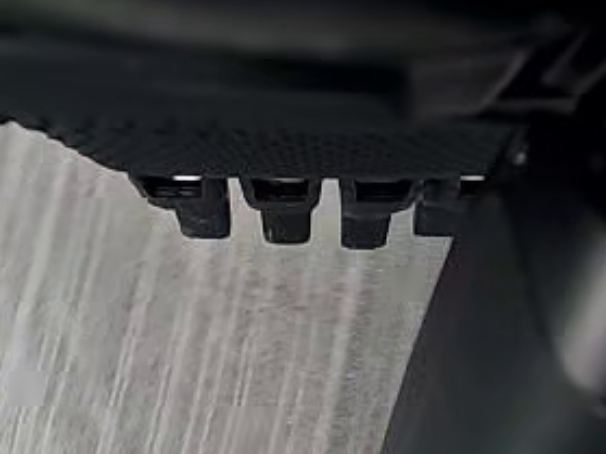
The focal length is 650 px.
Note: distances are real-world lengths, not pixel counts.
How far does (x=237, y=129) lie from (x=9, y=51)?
22 millimetres

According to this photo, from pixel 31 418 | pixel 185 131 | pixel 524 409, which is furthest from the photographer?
pixel 31 418

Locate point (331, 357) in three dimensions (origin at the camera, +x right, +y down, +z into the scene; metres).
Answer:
(0.026, 0.125, 0.614)

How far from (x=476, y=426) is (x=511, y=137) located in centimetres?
2.9

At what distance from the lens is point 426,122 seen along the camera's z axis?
0.064m

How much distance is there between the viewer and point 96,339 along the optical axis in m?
0.631

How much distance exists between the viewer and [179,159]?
82mm

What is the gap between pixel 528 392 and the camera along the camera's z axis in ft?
0.170

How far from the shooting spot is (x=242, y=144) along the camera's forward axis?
0.075 metres

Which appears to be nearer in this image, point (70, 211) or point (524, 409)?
point (524, 409)

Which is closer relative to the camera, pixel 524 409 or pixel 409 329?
pixel 524 409

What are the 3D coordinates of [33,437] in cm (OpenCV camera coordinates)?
(-25.8, 20.1, 60.5)

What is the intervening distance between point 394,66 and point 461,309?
24mm

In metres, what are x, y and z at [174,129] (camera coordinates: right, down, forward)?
(-0.014, -0.010, 0.072)

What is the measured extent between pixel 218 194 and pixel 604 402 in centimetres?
9.0

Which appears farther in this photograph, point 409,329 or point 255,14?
point 409,329

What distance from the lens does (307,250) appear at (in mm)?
648

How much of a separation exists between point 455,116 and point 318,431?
56.8cm

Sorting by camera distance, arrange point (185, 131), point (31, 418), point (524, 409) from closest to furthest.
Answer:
point (524, 409)
point (185, 131)
point (31, 418)

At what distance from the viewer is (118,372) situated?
62.0 centimetres

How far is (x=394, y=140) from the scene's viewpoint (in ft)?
0.228

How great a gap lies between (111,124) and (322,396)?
22.07 inches

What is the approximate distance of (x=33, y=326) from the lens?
63.8 centimetres
